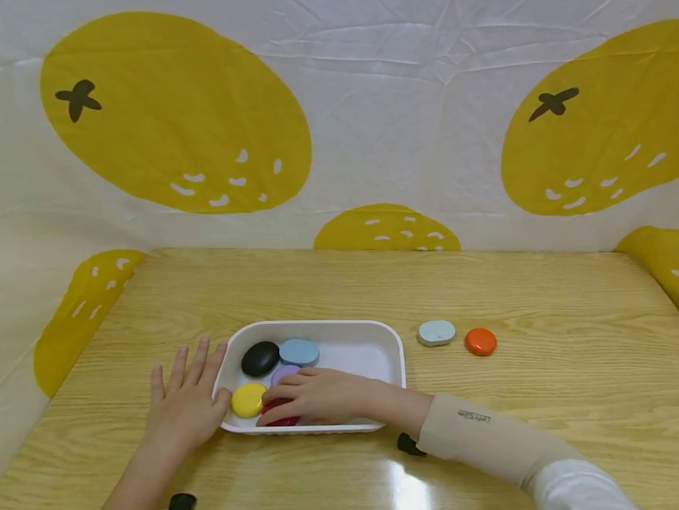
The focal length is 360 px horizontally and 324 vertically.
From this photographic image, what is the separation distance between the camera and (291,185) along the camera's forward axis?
610 millimetres

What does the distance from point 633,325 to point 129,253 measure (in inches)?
36.24

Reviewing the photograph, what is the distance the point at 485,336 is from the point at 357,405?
0.819 feet

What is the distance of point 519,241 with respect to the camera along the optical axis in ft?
2.263

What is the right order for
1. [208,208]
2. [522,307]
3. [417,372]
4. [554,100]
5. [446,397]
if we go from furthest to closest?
[208,208] > [522,307] > [417,372] > [554,100] > [446,397]

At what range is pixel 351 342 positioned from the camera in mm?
557

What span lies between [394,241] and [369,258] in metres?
0.065

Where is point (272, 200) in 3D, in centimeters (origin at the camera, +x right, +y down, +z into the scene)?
(-11.4, -10.6, 63.7)

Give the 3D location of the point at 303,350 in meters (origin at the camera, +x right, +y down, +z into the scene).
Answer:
(-0.053, 0.160, 0.549)

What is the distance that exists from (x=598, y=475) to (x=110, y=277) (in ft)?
2.311

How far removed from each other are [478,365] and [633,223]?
0.441m

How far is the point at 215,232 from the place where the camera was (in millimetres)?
712

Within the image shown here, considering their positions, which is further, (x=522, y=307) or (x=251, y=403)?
(x=522, y=307)

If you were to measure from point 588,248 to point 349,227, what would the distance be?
1.659 ft

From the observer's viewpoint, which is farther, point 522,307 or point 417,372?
point 522,307

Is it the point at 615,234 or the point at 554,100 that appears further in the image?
the point at 615,234

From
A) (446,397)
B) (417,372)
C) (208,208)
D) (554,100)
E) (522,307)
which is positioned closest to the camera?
(446,397)

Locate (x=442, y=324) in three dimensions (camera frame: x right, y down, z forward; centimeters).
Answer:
(16.7, 12.6, 56.2)

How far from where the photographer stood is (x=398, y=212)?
2.100ft

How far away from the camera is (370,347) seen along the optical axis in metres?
0.555

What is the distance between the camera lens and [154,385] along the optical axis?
18.21 inches

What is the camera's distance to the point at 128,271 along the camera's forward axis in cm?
68.6

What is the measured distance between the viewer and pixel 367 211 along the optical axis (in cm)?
64.4
